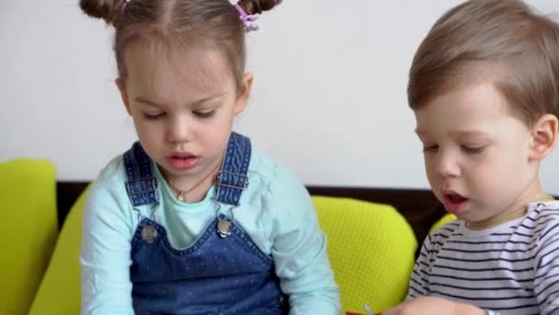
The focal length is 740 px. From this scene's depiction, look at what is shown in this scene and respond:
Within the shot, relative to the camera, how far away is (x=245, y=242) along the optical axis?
1.17 meters

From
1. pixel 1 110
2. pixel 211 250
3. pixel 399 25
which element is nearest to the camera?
pixel 211 250

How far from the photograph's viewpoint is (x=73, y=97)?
182 cm

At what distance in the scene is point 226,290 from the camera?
46.7 inches

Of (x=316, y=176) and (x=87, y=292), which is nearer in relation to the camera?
(x=87, y=292)

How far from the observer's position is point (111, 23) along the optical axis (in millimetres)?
1125

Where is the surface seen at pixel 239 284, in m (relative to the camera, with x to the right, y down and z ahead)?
(-0.06, 0.20, 1.19)

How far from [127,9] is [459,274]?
605mm

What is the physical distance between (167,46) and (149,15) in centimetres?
6

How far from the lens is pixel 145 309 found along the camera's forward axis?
1199 millimetres

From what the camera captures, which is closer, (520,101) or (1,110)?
(520,101)

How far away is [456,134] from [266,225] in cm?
38

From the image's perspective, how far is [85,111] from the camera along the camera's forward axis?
1816 millimetres

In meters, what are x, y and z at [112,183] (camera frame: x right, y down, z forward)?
(-0.26, 0.04, 1.17)

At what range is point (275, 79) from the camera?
5.40 feet

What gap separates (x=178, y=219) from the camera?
45.4 inches

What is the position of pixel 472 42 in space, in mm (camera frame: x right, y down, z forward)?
(238, -142, 918)

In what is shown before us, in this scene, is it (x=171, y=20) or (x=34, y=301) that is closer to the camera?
(x=171, y=20)

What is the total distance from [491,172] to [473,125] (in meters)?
0.07

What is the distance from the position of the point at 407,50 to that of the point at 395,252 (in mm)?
423

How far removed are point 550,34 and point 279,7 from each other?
776mm

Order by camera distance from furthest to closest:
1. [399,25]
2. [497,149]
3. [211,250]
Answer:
[399,25], [211,250], [497,149]

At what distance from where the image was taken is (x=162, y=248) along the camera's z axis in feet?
3.81
